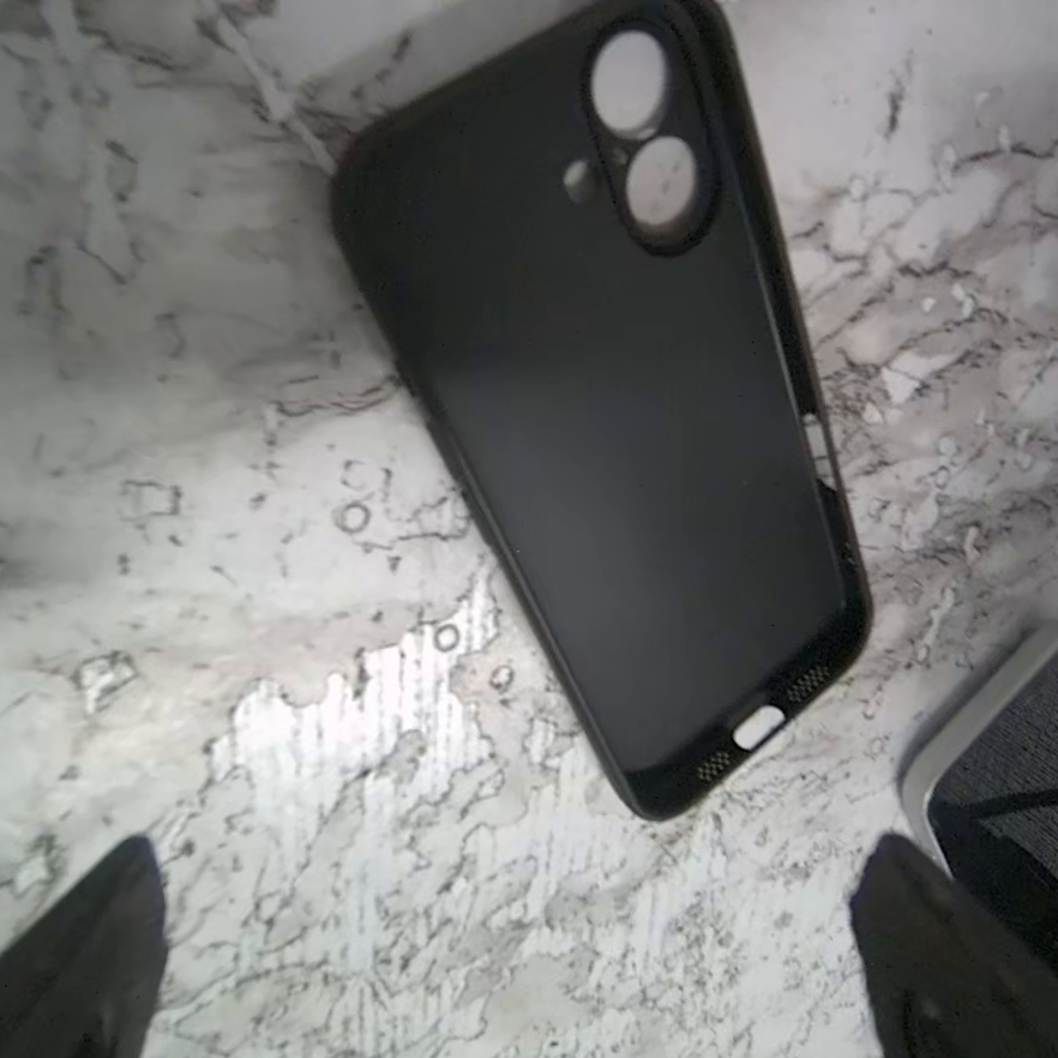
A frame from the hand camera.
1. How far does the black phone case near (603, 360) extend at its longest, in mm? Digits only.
153
